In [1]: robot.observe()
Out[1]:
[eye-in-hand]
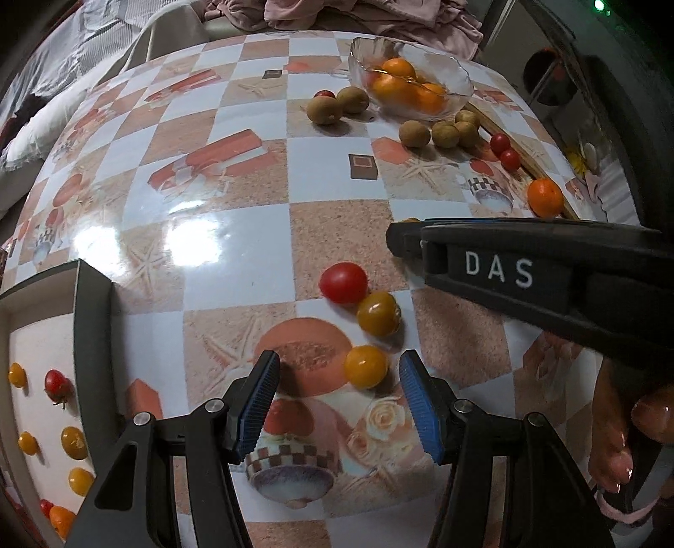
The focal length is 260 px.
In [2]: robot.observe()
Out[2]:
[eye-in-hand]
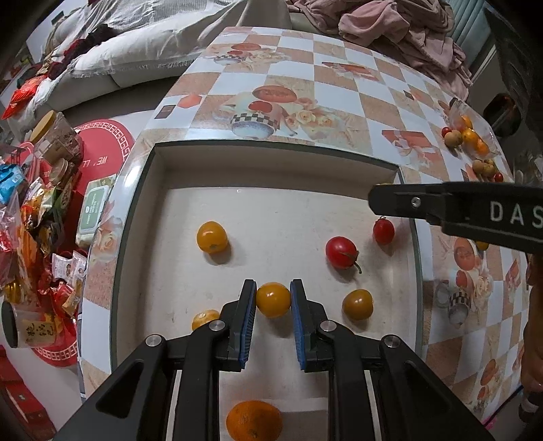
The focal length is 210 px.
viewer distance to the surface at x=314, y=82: 9 in
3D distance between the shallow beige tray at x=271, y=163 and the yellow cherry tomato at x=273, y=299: 4 in
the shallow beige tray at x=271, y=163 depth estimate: 6 in
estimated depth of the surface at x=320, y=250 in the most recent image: 6 in
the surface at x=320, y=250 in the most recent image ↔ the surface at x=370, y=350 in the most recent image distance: 4 in
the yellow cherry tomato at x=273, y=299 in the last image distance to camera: 4 in
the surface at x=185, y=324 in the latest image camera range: 5 in
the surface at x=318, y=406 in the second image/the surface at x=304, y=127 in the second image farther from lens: The surface at x=304, y=127 in the second image
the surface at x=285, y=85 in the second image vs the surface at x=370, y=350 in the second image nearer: The surface at x=370, y=350 in the second image
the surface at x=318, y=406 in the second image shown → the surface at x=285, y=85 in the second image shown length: 13 in
